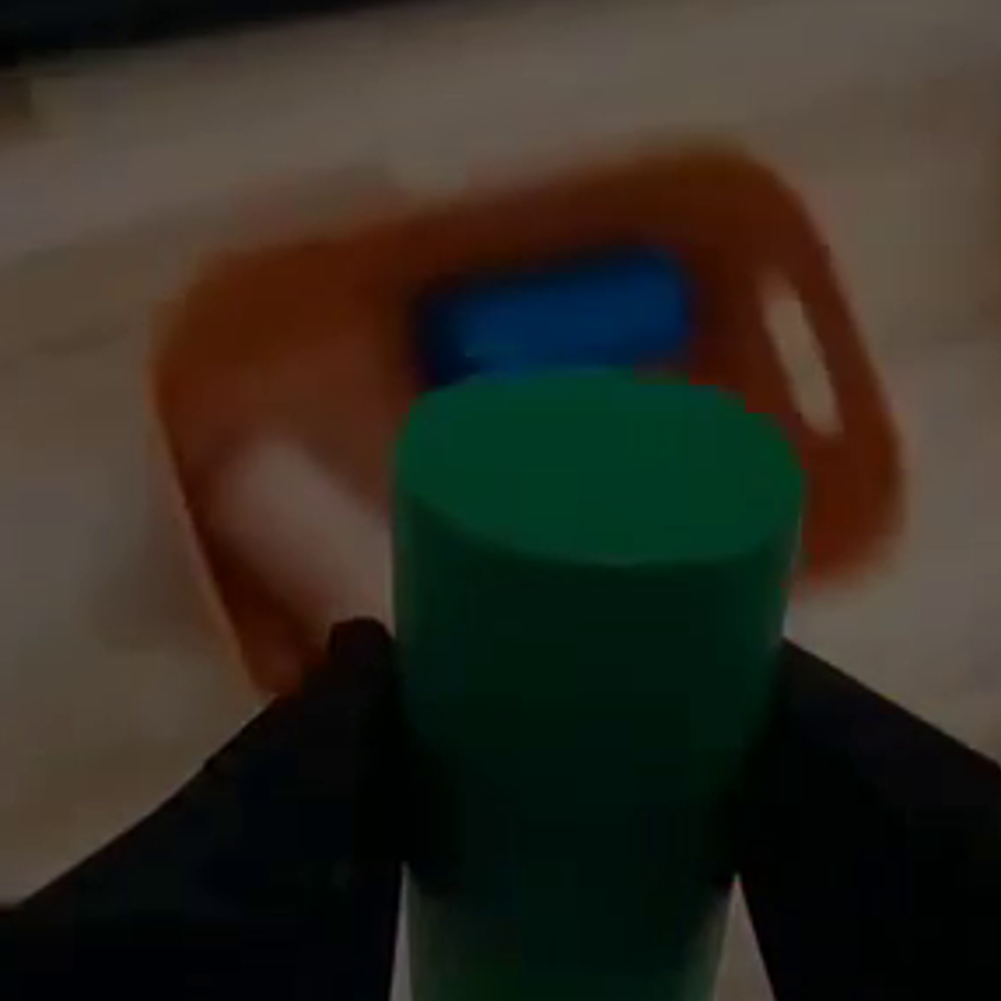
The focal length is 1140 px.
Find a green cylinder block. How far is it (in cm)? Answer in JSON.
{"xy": [596, 726], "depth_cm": 8.0}
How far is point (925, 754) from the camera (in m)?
0.08
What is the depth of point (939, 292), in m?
0.34
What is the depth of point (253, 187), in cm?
27.0
